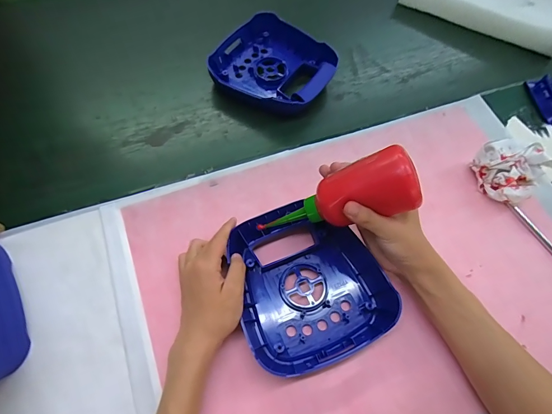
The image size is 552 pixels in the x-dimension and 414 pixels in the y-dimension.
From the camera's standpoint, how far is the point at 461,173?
49.0 cm

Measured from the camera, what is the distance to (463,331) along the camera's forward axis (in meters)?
0.35

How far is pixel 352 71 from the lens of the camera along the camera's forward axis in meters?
0.58

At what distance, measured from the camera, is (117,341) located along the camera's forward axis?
1.166 ft

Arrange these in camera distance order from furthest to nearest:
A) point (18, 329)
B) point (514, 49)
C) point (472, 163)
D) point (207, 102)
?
point (514, 49) → point (207, 102) → point (472, 163) → point (18, 329)

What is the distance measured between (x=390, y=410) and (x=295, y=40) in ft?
1.82

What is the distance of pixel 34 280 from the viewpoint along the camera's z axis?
1.252 ft

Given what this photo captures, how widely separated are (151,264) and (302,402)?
236mm

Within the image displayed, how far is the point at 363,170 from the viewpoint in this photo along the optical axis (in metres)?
0.33

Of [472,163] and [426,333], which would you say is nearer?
[426,333]

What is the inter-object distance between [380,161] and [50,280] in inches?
15.80

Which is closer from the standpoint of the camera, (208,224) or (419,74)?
(208,224)

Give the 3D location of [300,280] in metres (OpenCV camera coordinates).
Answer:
(0.029, 0.089, 0.392)

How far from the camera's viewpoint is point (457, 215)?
0.46 m

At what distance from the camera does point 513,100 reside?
56.4 cm

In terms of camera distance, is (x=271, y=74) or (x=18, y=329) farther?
(x=271, y=74)

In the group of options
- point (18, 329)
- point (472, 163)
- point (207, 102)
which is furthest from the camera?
point (207, 102)

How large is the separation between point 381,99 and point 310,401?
0.46 metres

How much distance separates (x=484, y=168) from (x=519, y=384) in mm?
266

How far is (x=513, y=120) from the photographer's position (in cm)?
54.3

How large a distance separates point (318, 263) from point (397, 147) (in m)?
0.16

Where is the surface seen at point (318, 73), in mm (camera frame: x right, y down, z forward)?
(66, -208, 533)

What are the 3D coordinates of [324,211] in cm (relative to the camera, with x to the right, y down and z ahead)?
(5.1, 0.5, 35.1)
